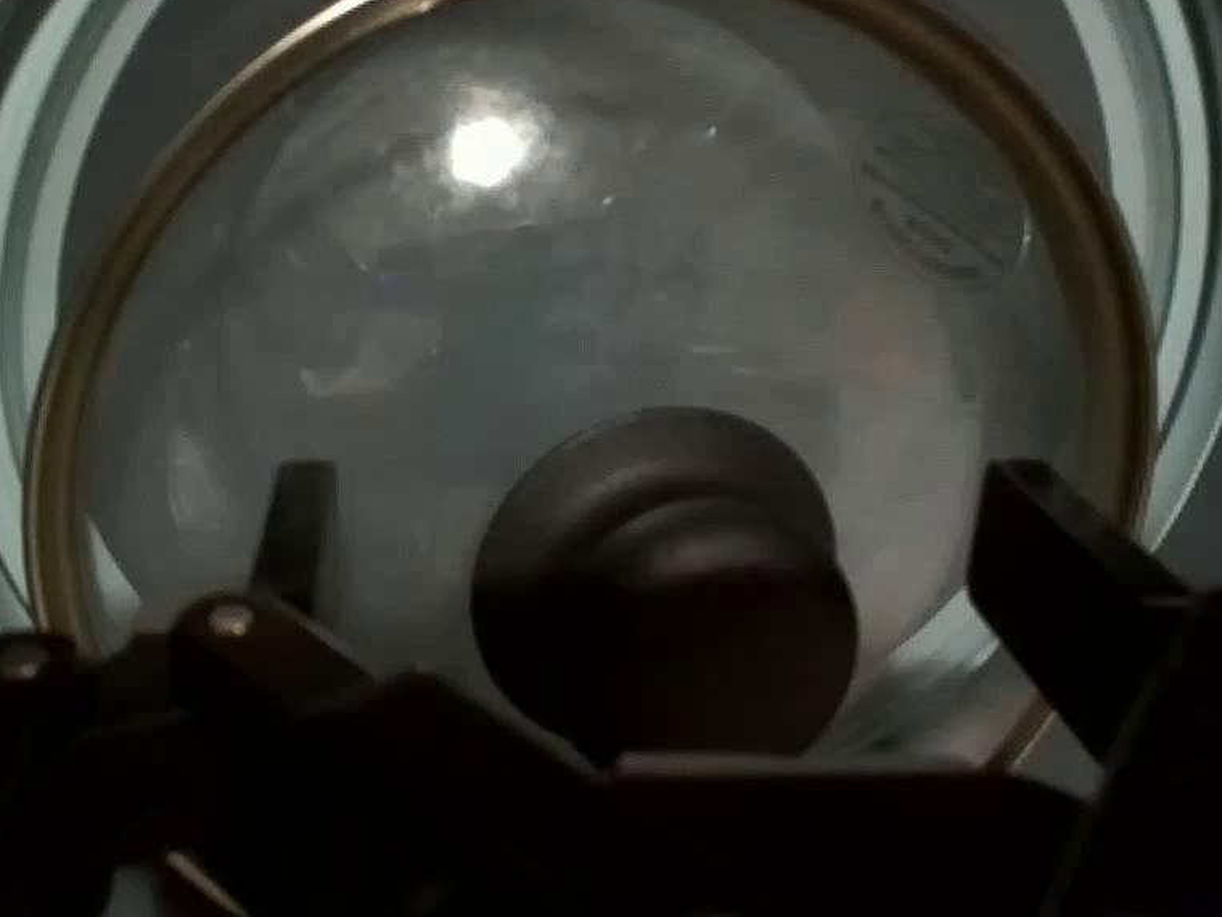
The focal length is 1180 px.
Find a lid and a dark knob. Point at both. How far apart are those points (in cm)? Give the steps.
Lid: at (533, 211), depth ≈ 17.9 cm
Dark knob: at (661, 594), depth ≈ 16.2 cm
Offset across the image ≈ 5.8 cm
Depth offset = 17.9 − 16.2 = 1.7 cm
Straight-line distance = √(offset across the image² + depth offset²) = √(5.8² + 1.7²) = 6.0 cm
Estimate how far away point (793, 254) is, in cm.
18.6
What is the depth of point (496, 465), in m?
0.18
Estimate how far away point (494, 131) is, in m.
0.18
